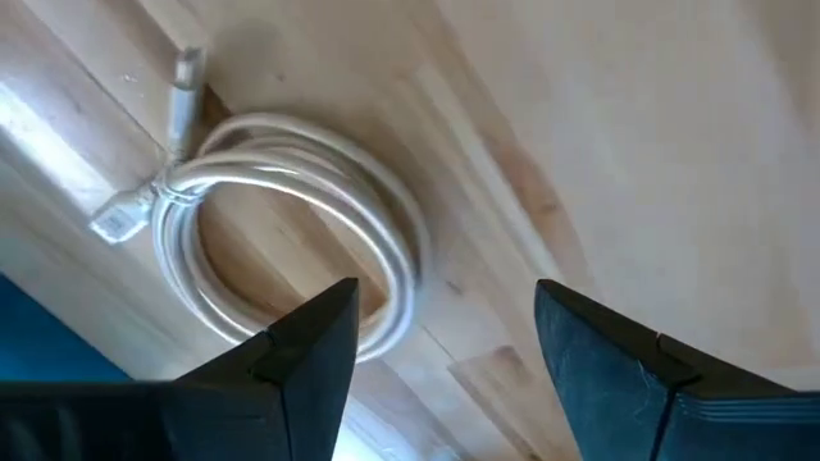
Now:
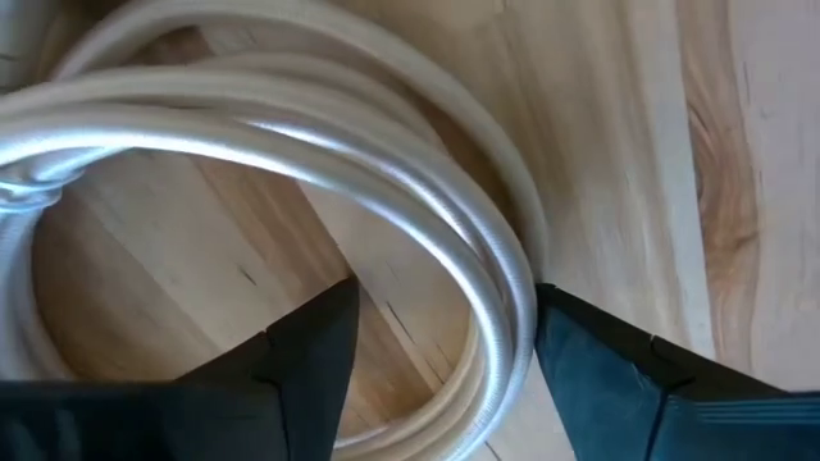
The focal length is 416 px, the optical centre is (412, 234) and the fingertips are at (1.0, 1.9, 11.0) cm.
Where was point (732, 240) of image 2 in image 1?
[541, 206]
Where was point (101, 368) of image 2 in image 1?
[241, 287]
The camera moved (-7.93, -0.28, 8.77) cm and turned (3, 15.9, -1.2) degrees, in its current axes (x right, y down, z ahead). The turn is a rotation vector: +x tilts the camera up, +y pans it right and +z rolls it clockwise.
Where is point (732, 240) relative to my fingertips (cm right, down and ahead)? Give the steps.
Match in image 1: (541, 206)
Lens distortion: small
Without the rotation = (541, 206) rotated by (-3, -15.9, 1.2) degrees = (422, 230)
Disparity in x = 422 - 732 = -310 px
Pixels from centre = 422 - 412 = 10 px
Depth = (focal length · move right - pixels from centre · move ahead) / disparity = (416 · (-7.93) - 10 · 8.77) / (-310) = (-3298.88 - 87.7) / (-310) = -3386.58 / (-310) = 10.9 cm
Right of the camera = (x - centre x) · depth / focal length = (732 - 412) · 10.9 / 416 = 8.4 cm
Down from the camera = (y - centre y) · depth / focal length = (240 - 234) · 10.9 / 416 = 0.2 cm
From the fingertips = (right, down, depth) - fingertips = (8.4, 0.2, 10.9) - (1.0, 1.9, 11.0) = (7.4, -1.7, -0.1) cm
Is that point where the fingertips would close? no
